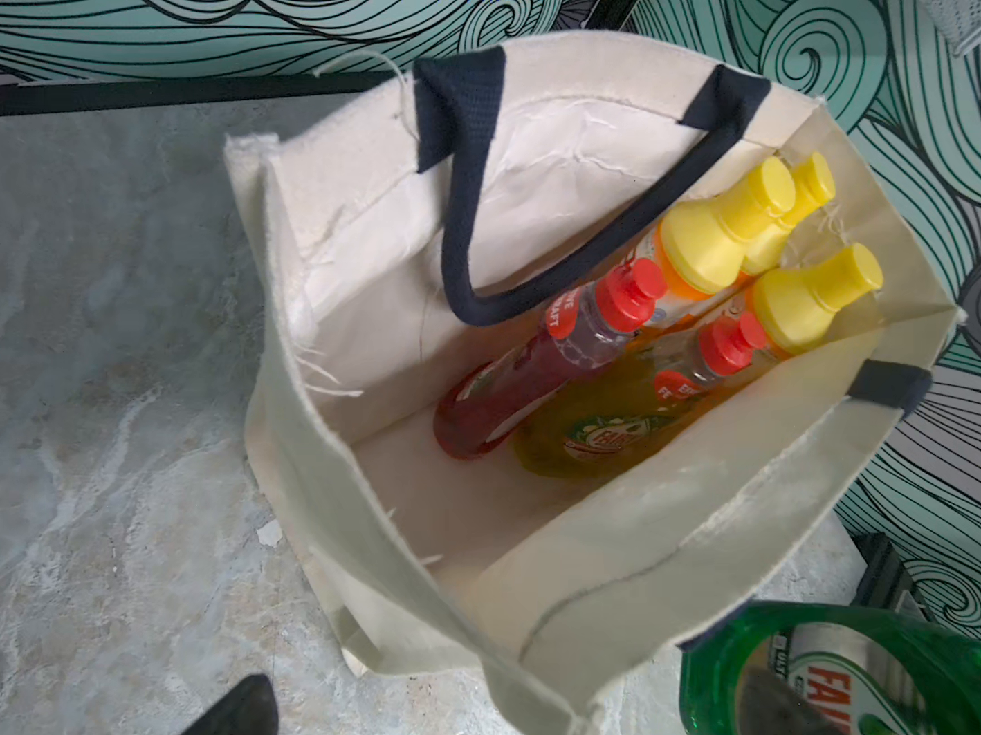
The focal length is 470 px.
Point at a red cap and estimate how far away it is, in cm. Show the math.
Location: (628, 292)
Endpoints: (602, 316), (661, 271)
Size in the image = √((661 − 602)² + (316 − 271)²) = 74 px
Real size ≈ 3.6 cm
Depth = focal length × real size ÷ size in the image = 470 × 3.6 ÷ 74 = 22.9 cm
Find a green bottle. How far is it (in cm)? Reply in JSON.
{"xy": [849, 652], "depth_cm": 21.7}
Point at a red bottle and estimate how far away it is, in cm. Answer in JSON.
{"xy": [591, 321], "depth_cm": 24.0}
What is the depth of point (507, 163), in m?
0.200
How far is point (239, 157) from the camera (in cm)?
10.1
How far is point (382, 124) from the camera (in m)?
0.129
